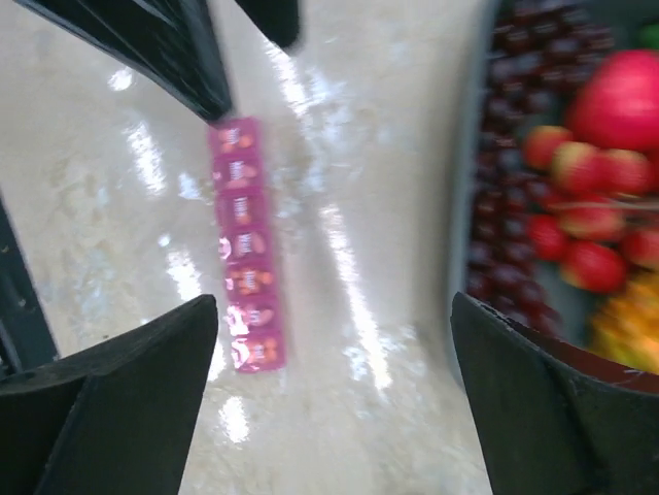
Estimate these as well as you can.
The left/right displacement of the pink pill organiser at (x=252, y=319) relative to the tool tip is 0.065 m left.
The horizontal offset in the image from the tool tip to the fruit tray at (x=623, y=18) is 0.245 m right.
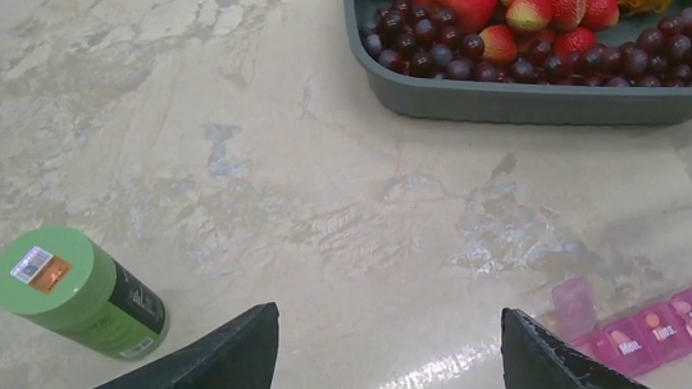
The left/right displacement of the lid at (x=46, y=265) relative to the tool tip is 0.182 m left.
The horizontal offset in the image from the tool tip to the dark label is 0.161 m left.
